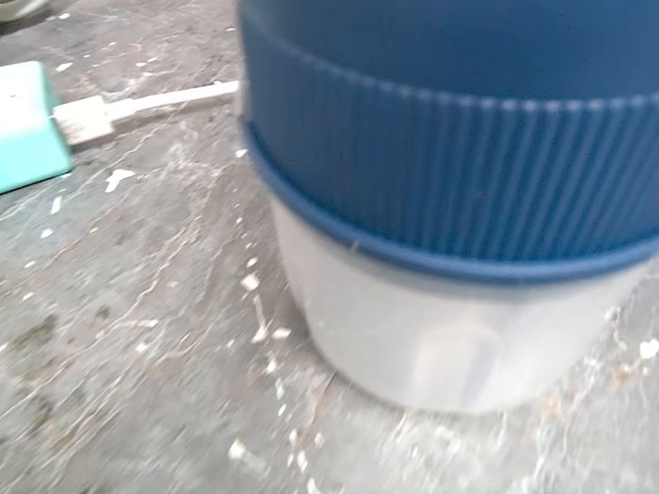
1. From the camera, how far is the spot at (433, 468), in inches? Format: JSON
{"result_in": 4.3}
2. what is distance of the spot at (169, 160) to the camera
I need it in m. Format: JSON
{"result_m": 0.185}
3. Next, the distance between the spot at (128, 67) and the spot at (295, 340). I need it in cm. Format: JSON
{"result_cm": 16.3}
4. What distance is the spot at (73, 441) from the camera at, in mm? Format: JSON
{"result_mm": 118}
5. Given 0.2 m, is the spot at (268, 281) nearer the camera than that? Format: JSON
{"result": true}
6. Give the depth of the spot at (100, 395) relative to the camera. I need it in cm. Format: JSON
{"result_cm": 12.5}
